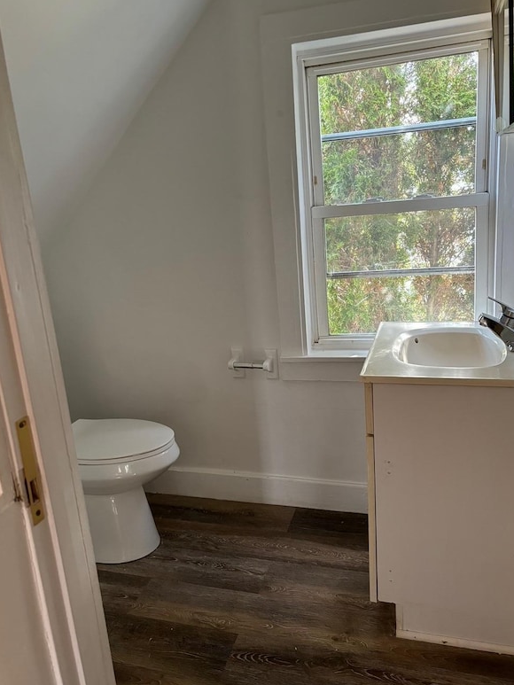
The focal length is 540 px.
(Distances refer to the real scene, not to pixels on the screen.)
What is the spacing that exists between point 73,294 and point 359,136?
1406mm

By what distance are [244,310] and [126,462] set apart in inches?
30.0

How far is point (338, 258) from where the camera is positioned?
7.28 ft

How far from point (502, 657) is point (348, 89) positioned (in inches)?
77.1

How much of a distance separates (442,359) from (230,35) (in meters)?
1.40

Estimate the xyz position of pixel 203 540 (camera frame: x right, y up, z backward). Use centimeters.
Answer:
(-22, -80, -221)

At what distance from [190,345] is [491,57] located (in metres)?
1.57

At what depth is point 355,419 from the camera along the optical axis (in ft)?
7.31

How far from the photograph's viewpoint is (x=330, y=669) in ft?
5.15

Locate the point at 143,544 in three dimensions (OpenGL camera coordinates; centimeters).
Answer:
(-45, -79, -213)

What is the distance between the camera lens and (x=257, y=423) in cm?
237

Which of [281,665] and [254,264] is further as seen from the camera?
[254,264]

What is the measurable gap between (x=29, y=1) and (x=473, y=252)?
164 centimetres

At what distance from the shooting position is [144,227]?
7.50ft

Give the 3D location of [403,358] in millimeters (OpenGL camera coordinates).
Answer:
(467, -51, -1737)

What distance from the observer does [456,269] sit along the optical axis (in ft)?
6.87

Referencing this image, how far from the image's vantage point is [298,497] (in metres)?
2.38

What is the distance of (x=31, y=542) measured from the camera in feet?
2.29

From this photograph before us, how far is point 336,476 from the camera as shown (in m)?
2.32

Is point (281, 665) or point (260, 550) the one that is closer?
point (281, 665)

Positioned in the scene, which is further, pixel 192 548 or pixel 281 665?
pixel 192 548
